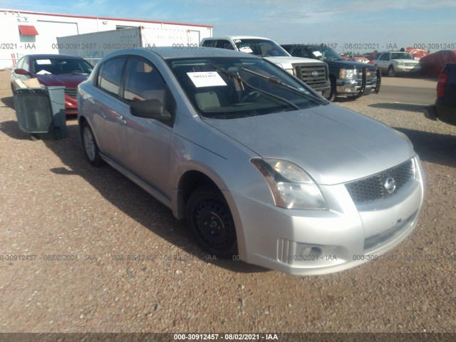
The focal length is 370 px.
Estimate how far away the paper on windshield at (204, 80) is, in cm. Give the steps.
Opposite edges: (186, 73), (226, 85)
True span ≈ 39.8 cm
Apparent span = √((226 - 186)² + (85 - 73)²) = 42 px
Depth = focal length · true span / apparent span = 370 · 39.8 / 42 = 350.6 cm
